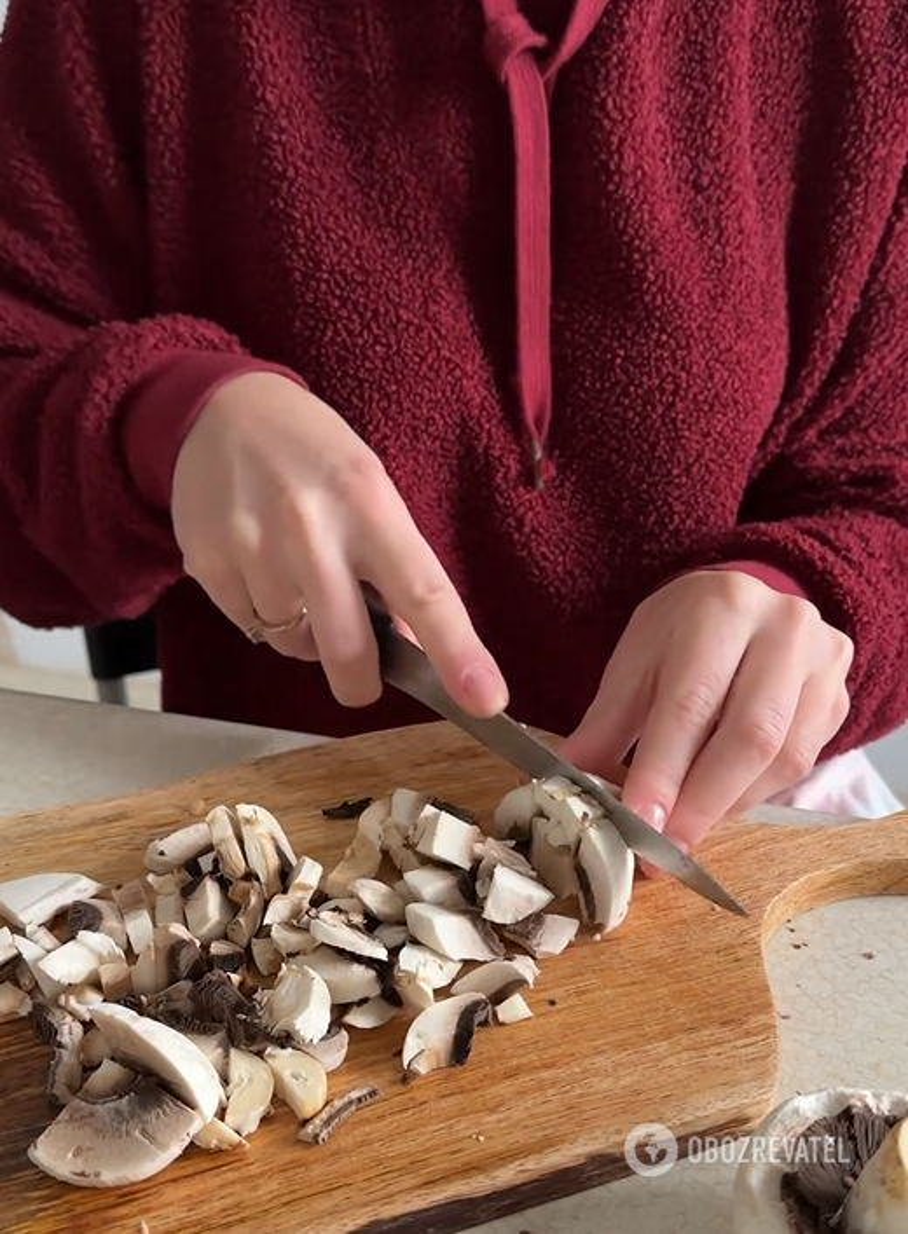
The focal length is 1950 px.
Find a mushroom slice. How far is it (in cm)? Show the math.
Location: (116, 1138)
Edges: (30, 1159), (198, 1116)
Apparent span = √((198 - 30)² + (1159 - 1116)²) = 173 px
True span ≈ 4.8 cm
Distance = focal length · true span / apparent span = 1950 · 4.8 / 173 = 54.1 cm
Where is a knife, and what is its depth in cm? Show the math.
Location: (531, 756)
Edges: (364, 592), (744, 913)
Apparent span = √((744 - 364)² + (913 - 592)²) = 497 px
True span ≈ 16.4 cm
Distance = focal length · true span / apparent span = 1950 · 16.4 / 497 = 64.3 cm
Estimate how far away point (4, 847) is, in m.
0.659
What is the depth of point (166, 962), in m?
0.595
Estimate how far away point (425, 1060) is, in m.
0.570
